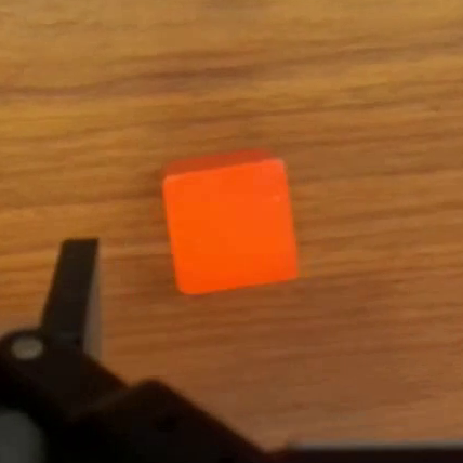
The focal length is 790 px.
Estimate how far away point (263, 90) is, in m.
0.212
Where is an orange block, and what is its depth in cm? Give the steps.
Pixel: (229, 217)
Endpoints: (168, 230), (291, 212)
Span in the image = sqrt((291 - 168)^2 + (230 - 212)^2) = 124 px
True span ≈ 3.0 cm
Distance from the camera = focal length * true span / span in the image = 790 * 3.0 / 124 = 19.1 cm
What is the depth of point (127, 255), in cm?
21.9
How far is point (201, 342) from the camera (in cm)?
22.3
